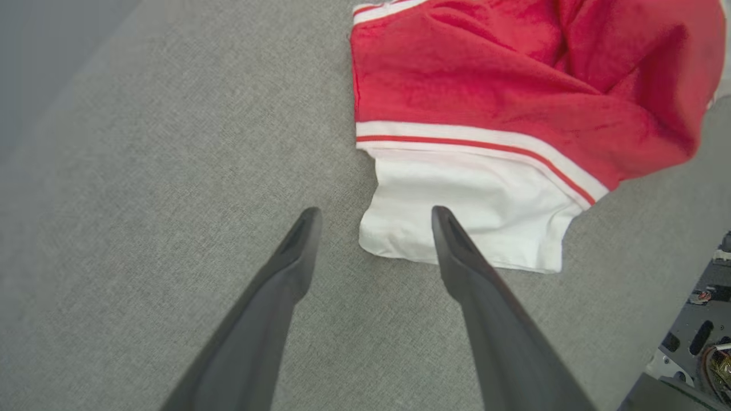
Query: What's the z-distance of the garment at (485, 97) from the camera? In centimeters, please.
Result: 16.6 centimeters.
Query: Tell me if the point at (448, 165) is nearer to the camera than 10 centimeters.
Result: No.
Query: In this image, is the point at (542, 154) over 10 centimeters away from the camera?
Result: Yes.
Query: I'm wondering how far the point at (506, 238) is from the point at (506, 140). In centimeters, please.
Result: 6.2 centimeters.
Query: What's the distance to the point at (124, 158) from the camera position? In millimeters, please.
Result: 186 millimeters.
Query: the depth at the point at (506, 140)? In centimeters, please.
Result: 16.8 centimeters.
